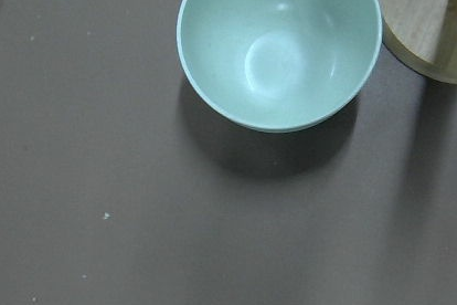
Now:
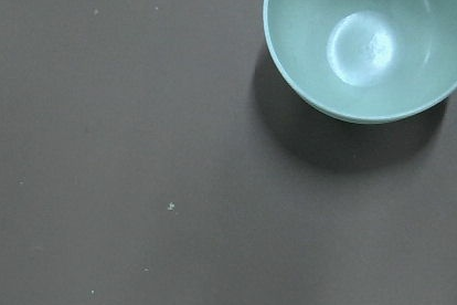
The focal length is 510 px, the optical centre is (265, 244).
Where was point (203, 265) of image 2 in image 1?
[138, 270]
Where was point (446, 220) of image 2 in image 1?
[360, 219]
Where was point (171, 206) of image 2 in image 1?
[106, 215]
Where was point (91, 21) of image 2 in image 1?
[28, 47]
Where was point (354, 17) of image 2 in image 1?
[269, 36]
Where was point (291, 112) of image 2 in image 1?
[216, 124]
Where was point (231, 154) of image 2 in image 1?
[161, 165]
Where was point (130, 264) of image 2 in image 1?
[69, 272]
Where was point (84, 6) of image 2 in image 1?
[22, 33]
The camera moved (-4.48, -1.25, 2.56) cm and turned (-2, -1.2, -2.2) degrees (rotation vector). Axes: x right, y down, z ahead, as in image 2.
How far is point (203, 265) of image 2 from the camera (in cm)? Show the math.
Same point in image 1: (138, 270)
Lens distortion: small
Without the rotation = (138, 270) rotated by (2, 1.2, 2.2) degrees = (149, 247)
Shift in x = 149 − 203 = -54 px
Pixels from centre = 149 − 265 = -116 px
Depth = (focal length × move right − pixels from centre × move ahead) ÷ shift = (510 × (-4.48) − (-116) × 2.56) ÷ (-54) = (-2284.8 − (-296.96)) ÷ (-54) = -1987.84 ÷ (-54) = 36.8 cm
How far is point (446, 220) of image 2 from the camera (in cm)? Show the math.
Same point in image 1: (360, 219)
Lens distortion: small
Without the rotation = (360, 219) rotated by (2, 1.2, 2.2) degrees = (373, 205)
Shift in x = 373 − 446 = -73 px
Pixels from centre = 373 − 265 = 108 px
Depth = (focal length × move right − pixels from centre × move ahead) ÷ shift = (510 × (-4.48) − 108 × 2.56) ÷ (-73) = (-2284.8 − 276.48) ÷ (-73) = -2561.28 ÷ (-73) = 35.1 cm
